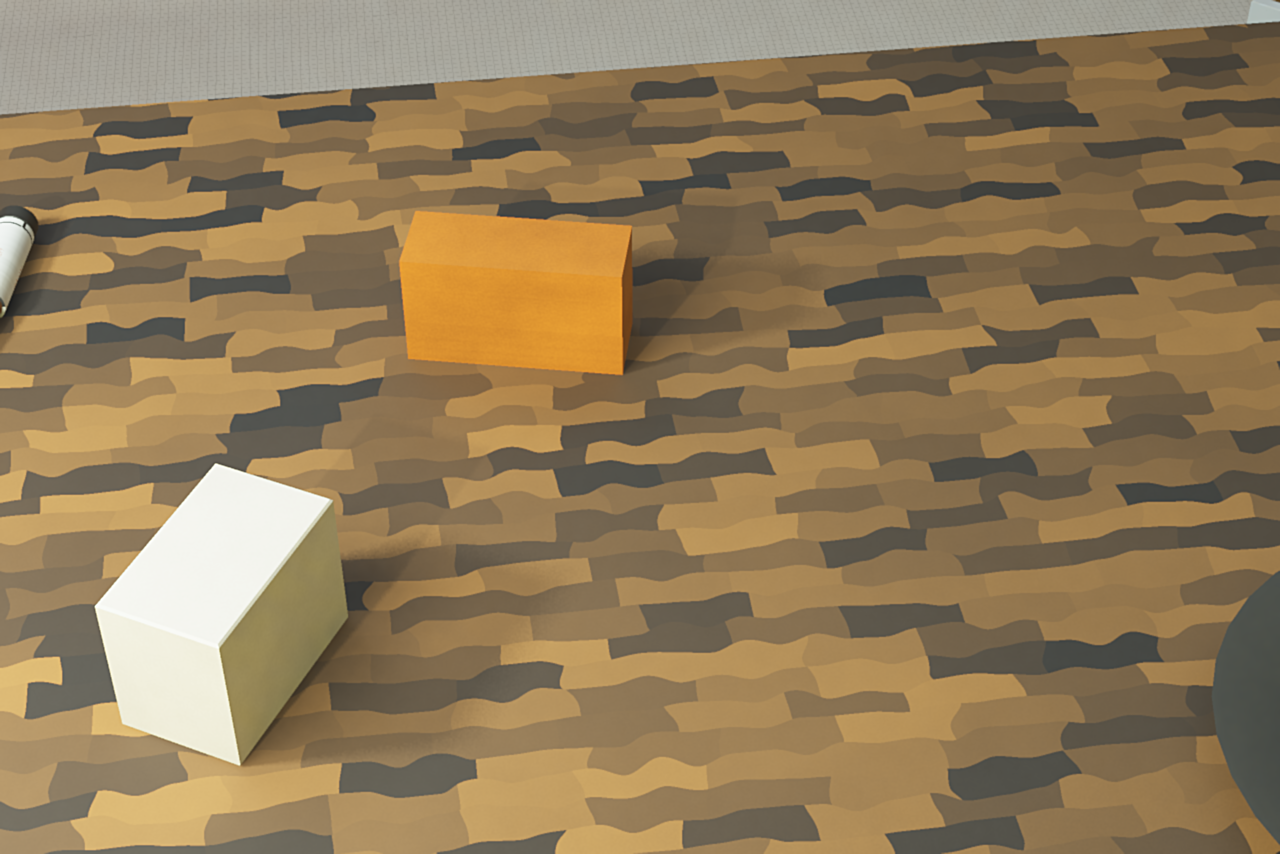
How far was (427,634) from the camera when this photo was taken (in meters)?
0.745

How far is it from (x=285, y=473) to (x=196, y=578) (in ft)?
0.391

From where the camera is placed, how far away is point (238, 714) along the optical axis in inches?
27.23

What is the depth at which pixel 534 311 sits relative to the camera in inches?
32.55

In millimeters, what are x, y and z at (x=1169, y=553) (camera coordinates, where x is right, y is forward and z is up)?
(180, 772, -43)

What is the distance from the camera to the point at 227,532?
0.702 metres

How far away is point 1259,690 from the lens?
2.328 ft

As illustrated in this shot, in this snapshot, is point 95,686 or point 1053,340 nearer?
point 95,686

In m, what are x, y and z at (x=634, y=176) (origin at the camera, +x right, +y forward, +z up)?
(-0.002, 0.936, 0.103)

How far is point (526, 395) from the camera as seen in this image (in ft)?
2.735

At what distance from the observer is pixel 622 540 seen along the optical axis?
0.777m

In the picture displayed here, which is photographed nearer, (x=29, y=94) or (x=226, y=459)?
(x=226, y=459)

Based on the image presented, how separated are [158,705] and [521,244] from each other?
22.4 centimetres

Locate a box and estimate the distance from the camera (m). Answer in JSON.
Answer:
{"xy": [224, 613], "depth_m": 0.677}

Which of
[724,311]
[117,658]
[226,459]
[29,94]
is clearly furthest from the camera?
[29,94]

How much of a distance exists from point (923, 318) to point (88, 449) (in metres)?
0.314

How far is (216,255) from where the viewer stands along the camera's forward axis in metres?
0.897

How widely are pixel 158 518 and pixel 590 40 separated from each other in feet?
5.081
